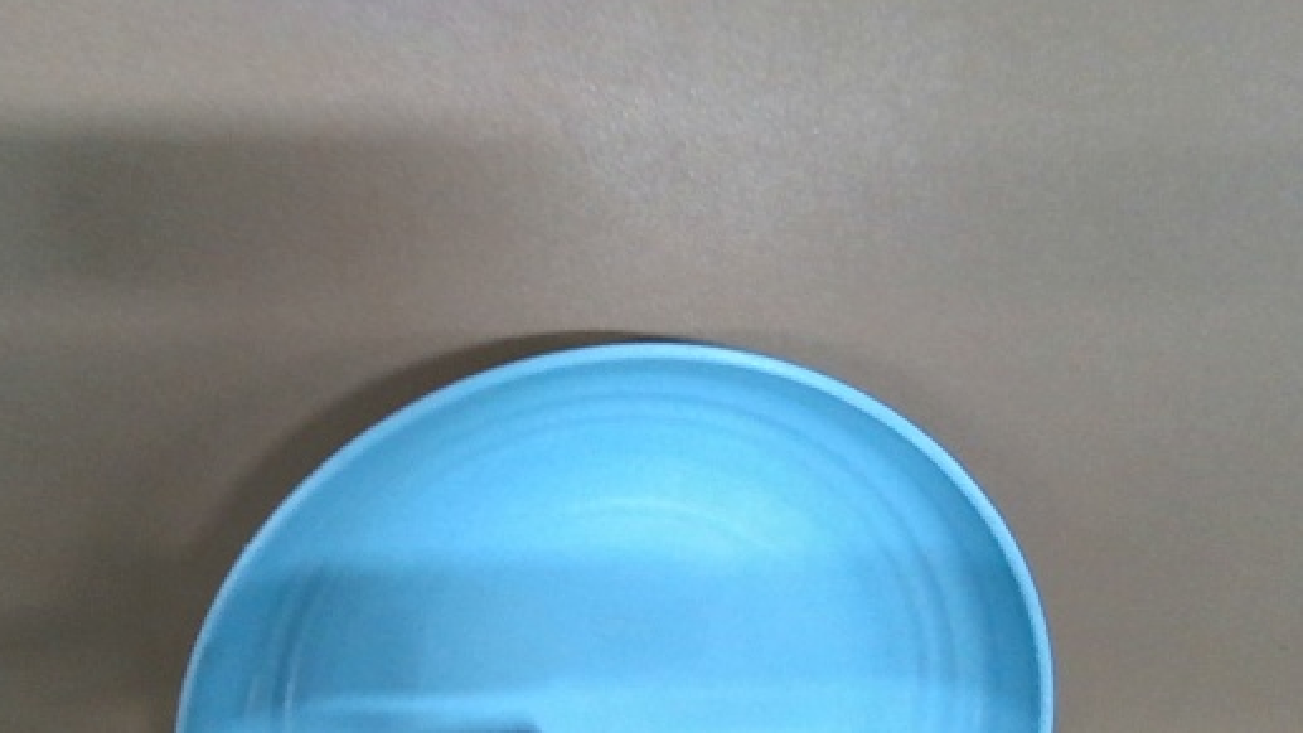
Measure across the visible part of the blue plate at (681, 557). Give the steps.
Actual size ~ 18.3 cm
Edge pixels: (214, 606), (1049, 667)
Apparent size = sqrt((1049 - 214)**2 + (667 - 606)**2) = 837 px
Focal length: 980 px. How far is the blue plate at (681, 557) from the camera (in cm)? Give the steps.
Distance = focal length * actual size / apparent size = 980 * 18.3 / 837 = 21.4 cm
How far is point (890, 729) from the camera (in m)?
0.241
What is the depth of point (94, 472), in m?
0.210
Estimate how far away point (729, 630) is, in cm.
23.2
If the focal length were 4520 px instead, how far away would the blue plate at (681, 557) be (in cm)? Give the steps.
Distance = focal length * actual size / apparent size = 4520 * 18.3 / 837 = 98.8 cm
